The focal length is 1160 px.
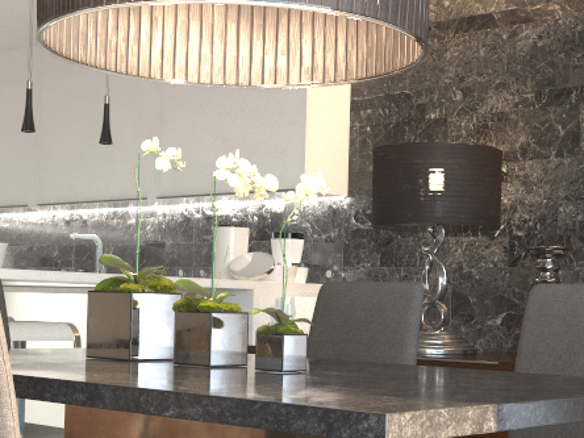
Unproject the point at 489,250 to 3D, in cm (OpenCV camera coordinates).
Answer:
(95, 15, 555)

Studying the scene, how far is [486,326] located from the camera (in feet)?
18.1

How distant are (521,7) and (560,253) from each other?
1.29 metres

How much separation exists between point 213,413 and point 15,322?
8.57ft

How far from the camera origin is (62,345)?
6.53 meters

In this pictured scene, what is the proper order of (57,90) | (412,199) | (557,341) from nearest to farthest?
1. (557,341)
2. (412,199)
3. (57,90)

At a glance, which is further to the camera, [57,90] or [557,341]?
[57,90]

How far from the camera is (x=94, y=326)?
2547 mm

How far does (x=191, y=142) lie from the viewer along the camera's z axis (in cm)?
646

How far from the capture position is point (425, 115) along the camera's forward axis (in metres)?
5.86

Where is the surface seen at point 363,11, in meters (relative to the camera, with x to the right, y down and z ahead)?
(0.13, -0.37, 2.12)

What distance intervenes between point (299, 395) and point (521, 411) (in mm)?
327

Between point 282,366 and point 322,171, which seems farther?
point 322,171

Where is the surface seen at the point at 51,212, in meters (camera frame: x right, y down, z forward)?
(-1.62, -0.04, 7.79)

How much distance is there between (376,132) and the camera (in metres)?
6.05

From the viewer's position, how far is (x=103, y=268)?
23.3 ft

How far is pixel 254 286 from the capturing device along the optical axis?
5593mm

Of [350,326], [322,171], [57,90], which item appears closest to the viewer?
[350,326]

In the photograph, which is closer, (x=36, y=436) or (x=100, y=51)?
(x=100, y=51)

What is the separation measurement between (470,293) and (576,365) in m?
2.80

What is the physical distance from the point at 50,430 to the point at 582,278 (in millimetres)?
3192

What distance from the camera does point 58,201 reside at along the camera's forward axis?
23.7 ft

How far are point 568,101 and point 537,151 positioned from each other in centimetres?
27
